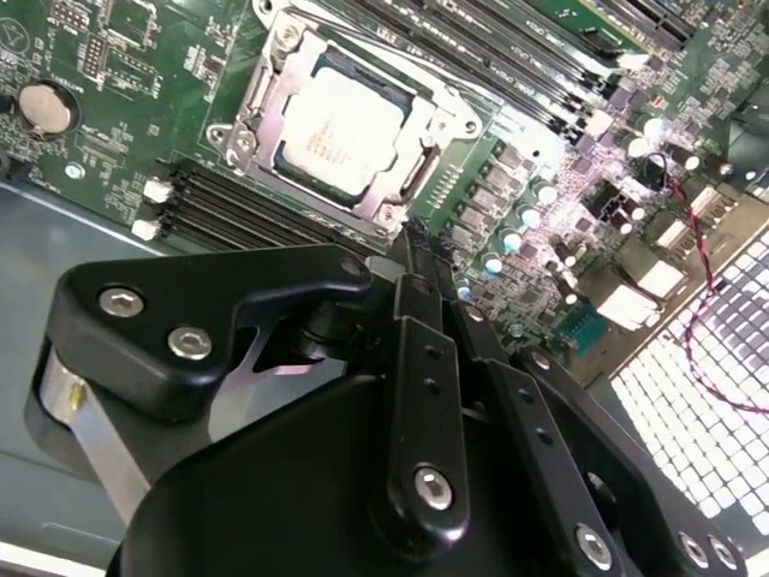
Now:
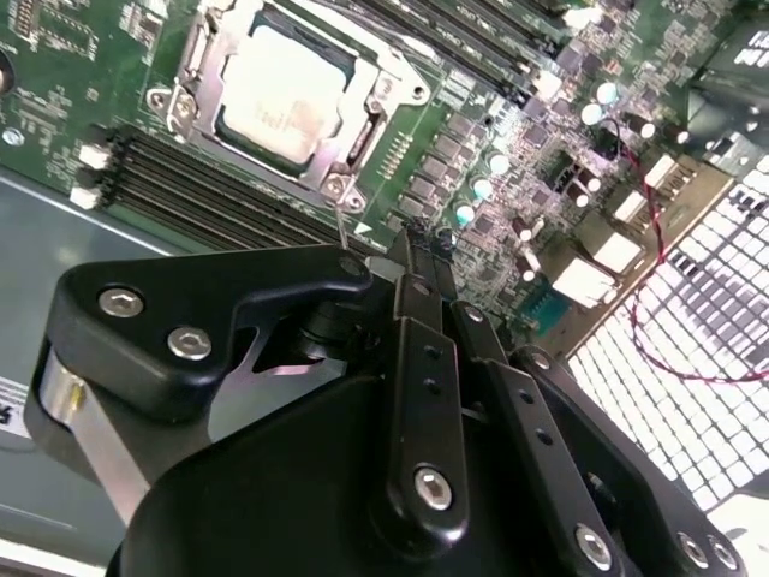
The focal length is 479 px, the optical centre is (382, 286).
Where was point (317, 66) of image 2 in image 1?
[376, 104]
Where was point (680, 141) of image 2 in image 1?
[723, 172]
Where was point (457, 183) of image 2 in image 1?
[504, 211]
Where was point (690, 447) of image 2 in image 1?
[746, 473]
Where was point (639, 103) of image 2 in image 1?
[683, 136]
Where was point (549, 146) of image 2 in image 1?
[594, 176]
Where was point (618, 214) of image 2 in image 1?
[660, 241]
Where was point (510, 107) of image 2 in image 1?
[557, 140]
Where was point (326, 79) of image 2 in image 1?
[384, 116]
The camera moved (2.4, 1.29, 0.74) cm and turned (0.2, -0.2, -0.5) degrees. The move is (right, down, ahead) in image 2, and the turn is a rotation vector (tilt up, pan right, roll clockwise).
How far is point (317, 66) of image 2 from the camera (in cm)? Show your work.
Match in image 1: (376, 104)
Lens distortion: small
With the camera's turn undone = (376, 104) rotated by (-0.2, 0.2, 0.5) degrees = (379, 106)
Parallax in x = 379 - 317 = 62 px
Pixels from centre = 379 - 382 = -3 px
Depth = (focal length * move right - pixels from centre * move ahead) / parallax = (479 * 2.4 - (-3) * 0.74) / 62 = (1149.6 - (-2.22)) / 62 = 1151.82 / 62 = 18.6 cm
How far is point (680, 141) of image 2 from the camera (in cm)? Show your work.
Match in image 1: (723, 172)
Lens distortion: small
With the camera's turn undone = (723, 172) rotated by (-0.2, 0.2, 0.5) degrees = (726, 176)
Parallax in x = 726 - 680 = 46 px
Pixels from centre = 726 - 382 = 344 px
Depth = (focal length * move right - pixels from centre * move ahead) / parallax = (479 * 2.4 - 344 * 0.74) / 46 = (1149.6 - 254.56) / 46 = 895.04 / 46 = 19.5 cm
